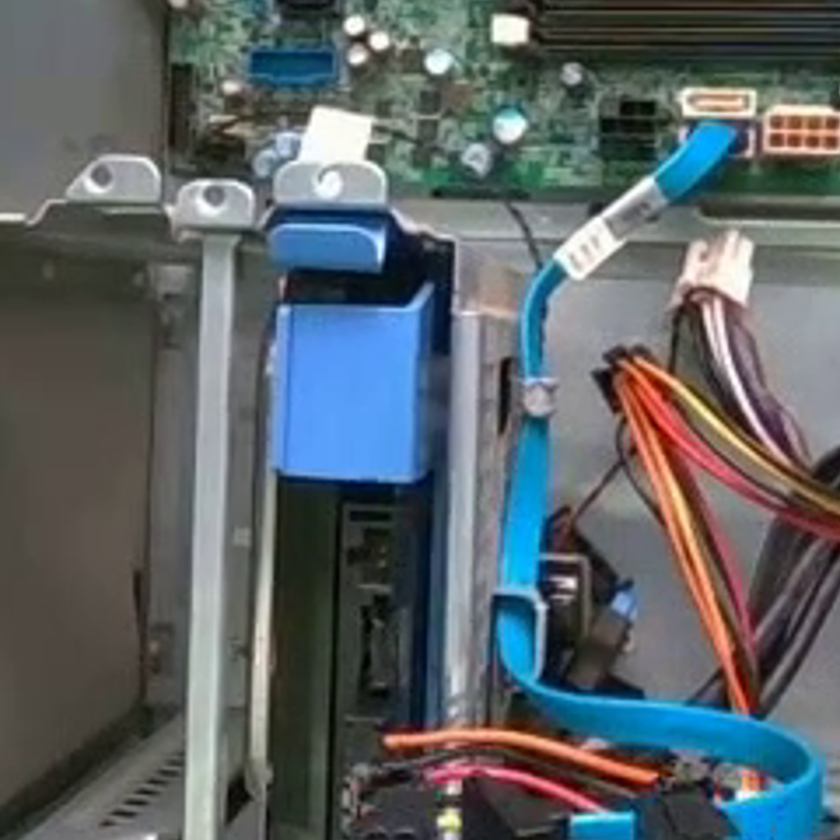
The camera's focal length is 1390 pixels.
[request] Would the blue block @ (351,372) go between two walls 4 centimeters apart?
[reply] yes
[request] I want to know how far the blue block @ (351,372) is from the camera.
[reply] 21.0 centimeters
